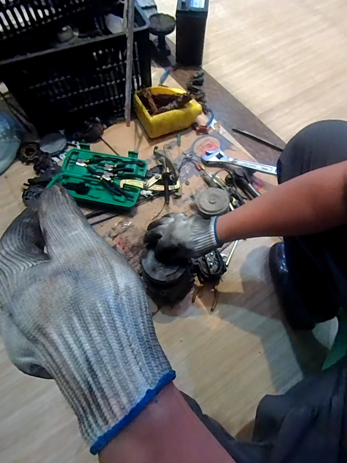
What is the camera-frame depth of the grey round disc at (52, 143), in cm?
86.4
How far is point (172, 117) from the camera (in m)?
0.815
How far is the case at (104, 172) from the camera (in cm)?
79.5
